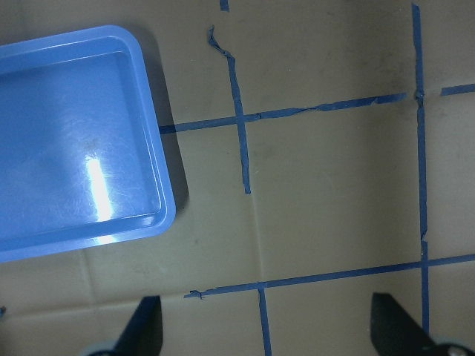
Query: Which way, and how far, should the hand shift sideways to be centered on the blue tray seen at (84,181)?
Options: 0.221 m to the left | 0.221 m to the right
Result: 0.221 m to the left
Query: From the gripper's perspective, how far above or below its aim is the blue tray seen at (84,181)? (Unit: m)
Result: 0.019 m up
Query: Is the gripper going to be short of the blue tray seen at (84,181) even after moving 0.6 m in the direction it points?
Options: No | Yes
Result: No
